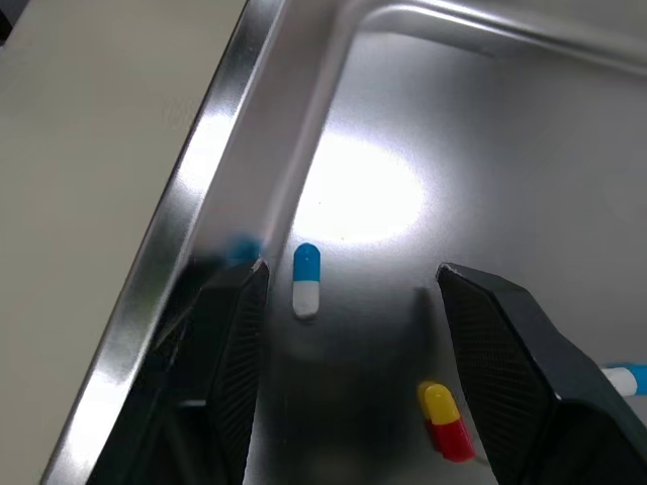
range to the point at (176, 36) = 14 cm
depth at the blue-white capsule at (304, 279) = 11 cm
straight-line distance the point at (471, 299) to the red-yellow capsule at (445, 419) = 4 cm
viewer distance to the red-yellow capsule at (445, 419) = 10 cm
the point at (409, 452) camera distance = 10 cm
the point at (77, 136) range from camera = 12 cm
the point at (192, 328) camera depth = 7 cm
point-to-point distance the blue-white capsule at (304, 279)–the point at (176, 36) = 10 cm
